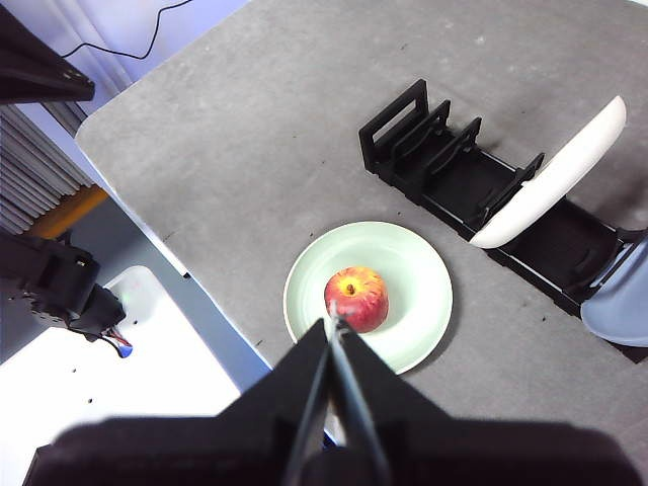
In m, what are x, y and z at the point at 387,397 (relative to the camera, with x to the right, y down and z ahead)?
(0.010, 0.029, 0.086)

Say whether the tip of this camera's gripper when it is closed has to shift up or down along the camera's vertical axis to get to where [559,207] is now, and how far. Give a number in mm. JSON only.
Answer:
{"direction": "up", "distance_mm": 68}

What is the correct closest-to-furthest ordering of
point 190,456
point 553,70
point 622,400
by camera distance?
point 190,456
point 622,400
point 553,70

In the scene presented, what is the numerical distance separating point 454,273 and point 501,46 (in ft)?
1.349

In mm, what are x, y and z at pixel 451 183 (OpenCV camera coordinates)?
(159, -77, 610)

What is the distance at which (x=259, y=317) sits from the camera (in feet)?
1.884

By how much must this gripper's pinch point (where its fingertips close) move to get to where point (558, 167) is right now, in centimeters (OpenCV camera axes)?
(19.1, -8.8, 25.3)

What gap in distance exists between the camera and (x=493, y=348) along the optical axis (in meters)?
0.509

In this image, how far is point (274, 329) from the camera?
1.848ft

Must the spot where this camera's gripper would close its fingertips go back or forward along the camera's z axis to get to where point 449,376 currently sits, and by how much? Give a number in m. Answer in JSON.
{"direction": "forward", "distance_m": 0.370}

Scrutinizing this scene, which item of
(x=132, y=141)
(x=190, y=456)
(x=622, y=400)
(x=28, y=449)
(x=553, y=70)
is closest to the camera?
(x=190, y=456)

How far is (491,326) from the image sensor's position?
20.53 inches

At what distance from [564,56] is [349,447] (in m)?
0.774

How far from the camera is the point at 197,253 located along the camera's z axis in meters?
0.637

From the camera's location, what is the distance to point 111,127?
798 millimetres

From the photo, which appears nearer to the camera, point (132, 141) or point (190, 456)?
point (190, 456)

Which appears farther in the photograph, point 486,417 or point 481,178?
point 481,178

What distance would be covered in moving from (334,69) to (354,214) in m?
0.295

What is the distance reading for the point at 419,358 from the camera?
496 mm

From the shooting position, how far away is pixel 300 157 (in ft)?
2.275

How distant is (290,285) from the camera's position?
568 mm

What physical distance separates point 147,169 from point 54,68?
45.8cm

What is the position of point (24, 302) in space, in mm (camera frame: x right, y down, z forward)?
(-351, 70, 524)

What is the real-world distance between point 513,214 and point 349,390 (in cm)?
36.1

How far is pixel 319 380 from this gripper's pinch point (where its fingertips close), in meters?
0.035

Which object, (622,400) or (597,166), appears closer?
(622,400)

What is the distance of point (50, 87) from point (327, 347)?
0.914 feet
